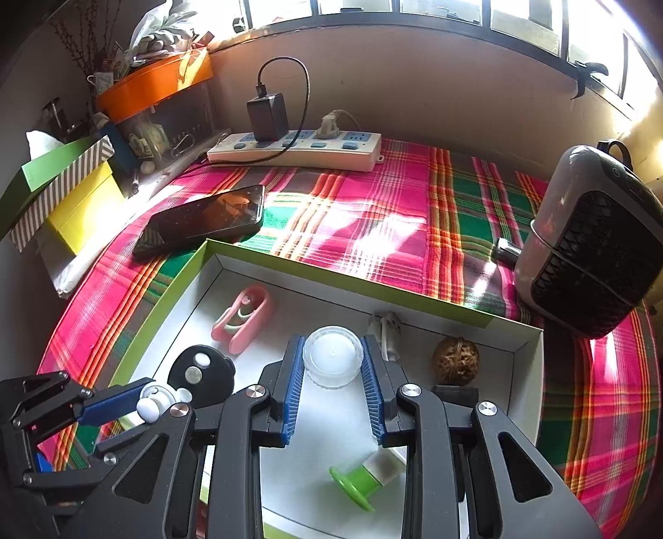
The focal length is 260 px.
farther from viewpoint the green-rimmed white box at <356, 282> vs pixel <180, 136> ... pixel <180, 136>
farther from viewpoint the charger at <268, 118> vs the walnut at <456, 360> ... charger
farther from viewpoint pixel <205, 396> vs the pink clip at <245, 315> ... pink clip at <245, 315>
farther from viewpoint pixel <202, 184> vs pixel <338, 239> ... pixel <202, 184>
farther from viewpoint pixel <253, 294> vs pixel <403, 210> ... pixel <403, 210>
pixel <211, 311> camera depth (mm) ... 179
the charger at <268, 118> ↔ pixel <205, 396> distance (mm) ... 324
